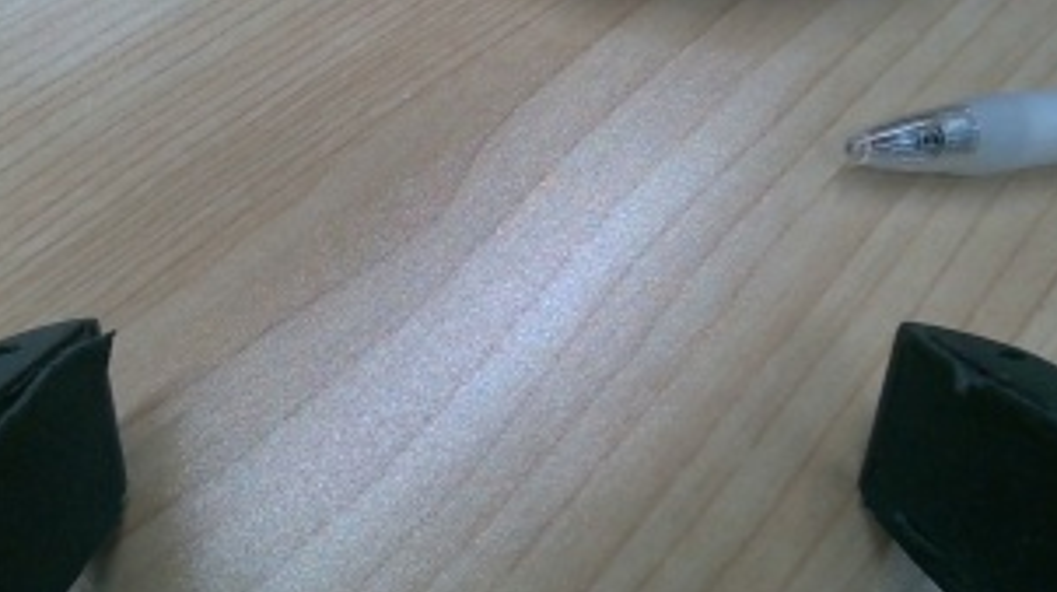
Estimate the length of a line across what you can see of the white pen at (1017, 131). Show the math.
Real span ≈ 1.1 cm
Edges: (1013, 91), (1021, 165)
Apparent span = √((1021 − 1013)² + (165 − 91)²) = 74 px
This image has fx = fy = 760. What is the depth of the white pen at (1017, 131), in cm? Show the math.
Depth = focal length × real span ÷ apparent span = 760 × 1.1 ÷ 74 = 11.3 cm
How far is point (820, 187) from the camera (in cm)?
11.5
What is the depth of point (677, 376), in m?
0.10
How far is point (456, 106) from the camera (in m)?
0.12
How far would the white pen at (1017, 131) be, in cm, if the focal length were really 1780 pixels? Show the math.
Depth = focal length × real span ÷ apparent span = 1780 × 1.1 ÷ 74 = 26.5 cm
